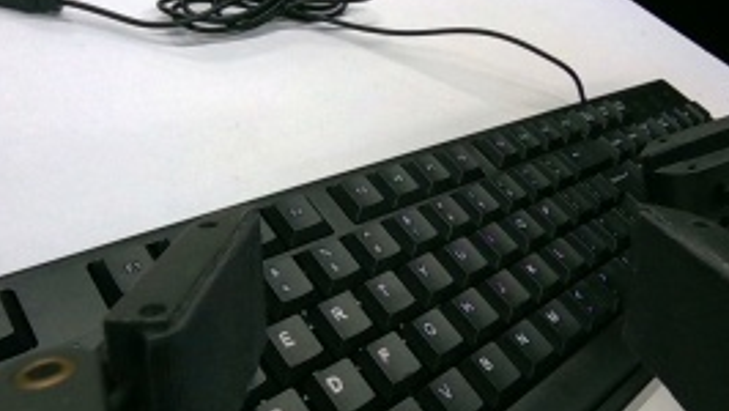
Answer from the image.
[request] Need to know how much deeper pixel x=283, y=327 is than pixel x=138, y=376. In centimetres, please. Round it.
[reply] 10 centimetres.
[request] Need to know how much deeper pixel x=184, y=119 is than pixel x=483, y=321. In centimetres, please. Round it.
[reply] 6 centimetres.
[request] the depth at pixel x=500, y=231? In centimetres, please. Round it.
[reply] 23 centimetres.
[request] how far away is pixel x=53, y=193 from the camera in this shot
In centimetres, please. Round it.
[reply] 21 centimetres.
